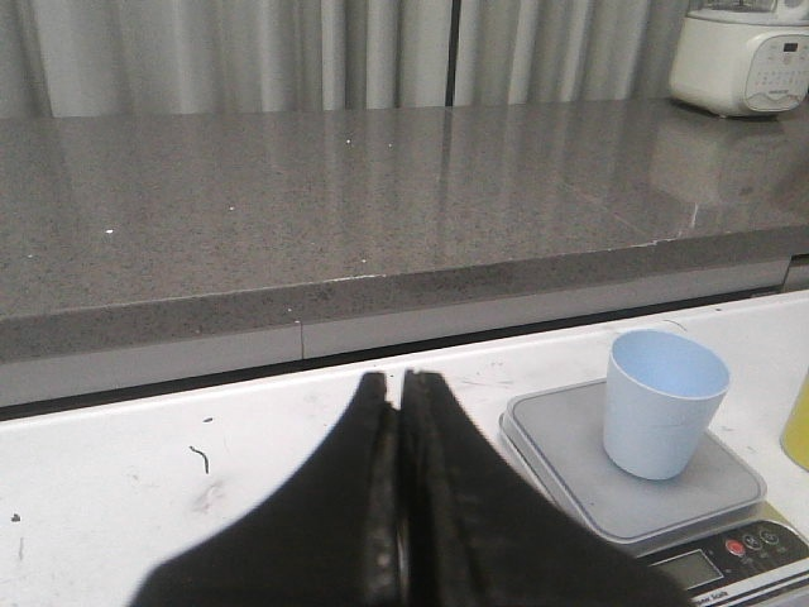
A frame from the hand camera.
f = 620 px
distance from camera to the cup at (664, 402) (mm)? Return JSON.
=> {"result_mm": 389}
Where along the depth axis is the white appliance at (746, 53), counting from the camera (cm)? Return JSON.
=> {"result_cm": 109.2}
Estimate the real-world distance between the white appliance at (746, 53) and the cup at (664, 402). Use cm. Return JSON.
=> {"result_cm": 94.9}
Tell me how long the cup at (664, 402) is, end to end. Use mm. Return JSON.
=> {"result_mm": 102}
